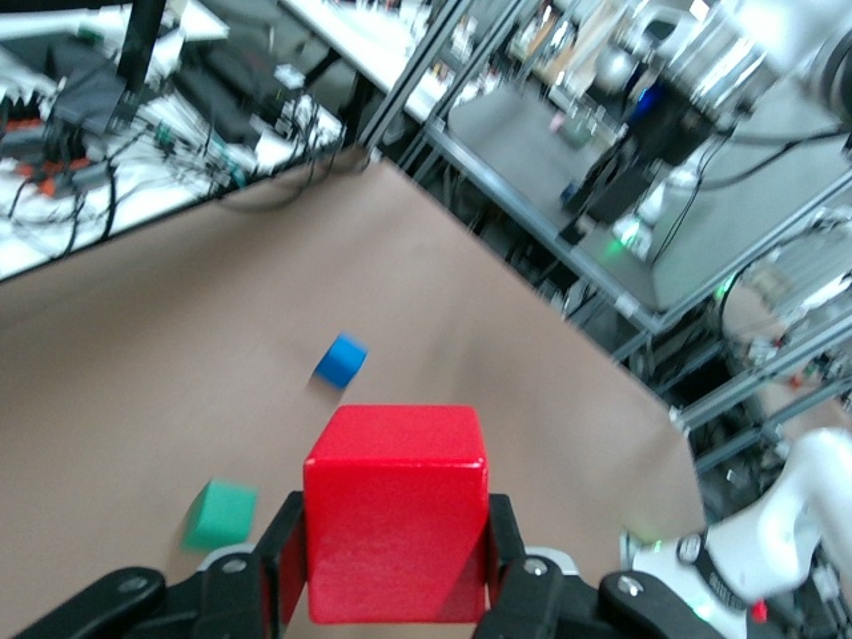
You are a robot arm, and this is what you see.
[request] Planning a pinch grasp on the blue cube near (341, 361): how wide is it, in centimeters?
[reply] I'd put it at 5.1 centimeters.
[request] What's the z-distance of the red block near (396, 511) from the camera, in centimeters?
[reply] The camera is 14.1 centimeters from the red block near (396, 511).
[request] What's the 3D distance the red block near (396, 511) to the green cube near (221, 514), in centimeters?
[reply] About 42.4 centimeters apart.
